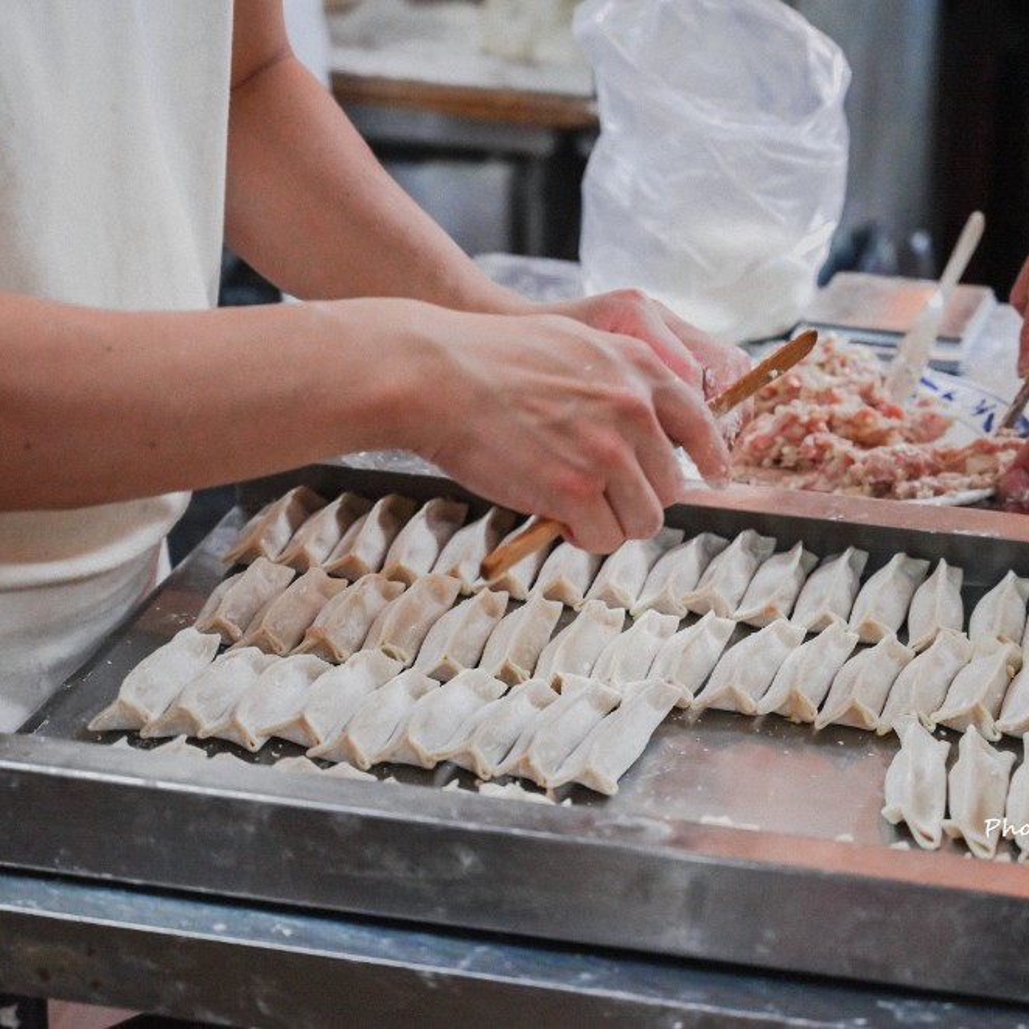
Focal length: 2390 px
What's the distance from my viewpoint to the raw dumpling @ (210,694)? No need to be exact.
It's 1.18 m away.
